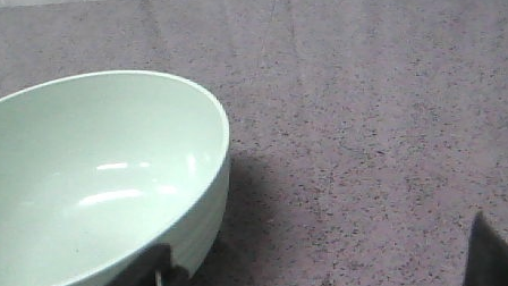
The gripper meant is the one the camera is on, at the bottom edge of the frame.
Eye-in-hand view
Measured left/right from the fingertips, the green bowl at <79, 170> sits 175mm to the left.
The gripper's remaining advance to be level with the green bowl at <79, 170> is 274mm.
